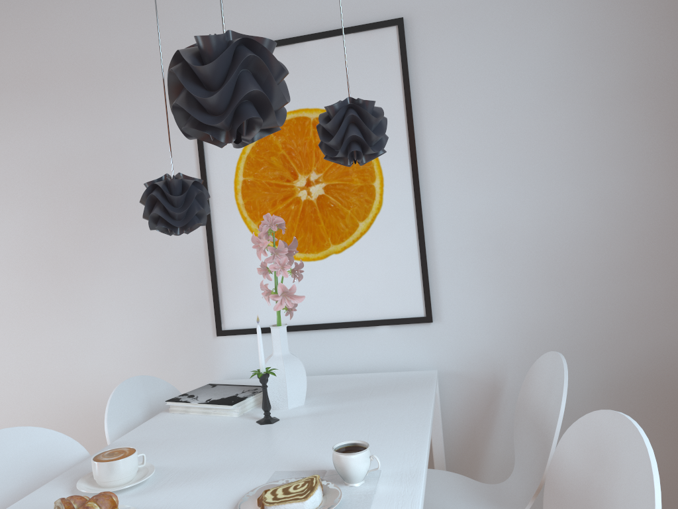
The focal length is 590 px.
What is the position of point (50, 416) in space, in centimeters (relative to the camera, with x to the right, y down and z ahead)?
(-110, 69, 239)

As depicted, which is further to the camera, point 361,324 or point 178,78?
point 361,324

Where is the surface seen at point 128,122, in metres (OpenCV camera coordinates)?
(-0.75, -0.49, 2.27)

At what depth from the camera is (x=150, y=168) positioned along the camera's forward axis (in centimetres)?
226

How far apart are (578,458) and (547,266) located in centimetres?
85

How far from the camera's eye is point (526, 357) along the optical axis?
1972 mm

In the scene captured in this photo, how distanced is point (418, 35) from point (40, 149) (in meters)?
1.54

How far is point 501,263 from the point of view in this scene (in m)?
1.98

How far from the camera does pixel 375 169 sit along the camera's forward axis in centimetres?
206

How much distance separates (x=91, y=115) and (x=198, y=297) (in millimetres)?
839

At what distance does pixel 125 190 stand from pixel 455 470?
160 centimetres

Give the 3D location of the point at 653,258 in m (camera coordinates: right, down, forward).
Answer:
(1.06, 0.03, 1.88)

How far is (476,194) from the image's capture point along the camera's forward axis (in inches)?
78.4

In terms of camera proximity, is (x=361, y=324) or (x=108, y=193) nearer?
(x=361, y=324)

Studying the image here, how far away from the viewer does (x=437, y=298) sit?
2.03 metres

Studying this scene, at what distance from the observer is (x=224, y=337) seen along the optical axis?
2212 mm

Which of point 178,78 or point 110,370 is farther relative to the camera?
point 110,370

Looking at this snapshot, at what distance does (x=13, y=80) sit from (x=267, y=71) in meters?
1.53

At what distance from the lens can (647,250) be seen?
6.16 ft

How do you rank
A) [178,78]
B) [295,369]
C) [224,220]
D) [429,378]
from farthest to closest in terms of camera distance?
[224,220], [429,378], [295,369], [178,78]

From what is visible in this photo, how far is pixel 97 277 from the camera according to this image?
2.32m

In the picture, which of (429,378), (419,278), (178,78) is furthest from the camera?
(419,278)

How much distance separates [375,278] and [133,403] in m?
0.90
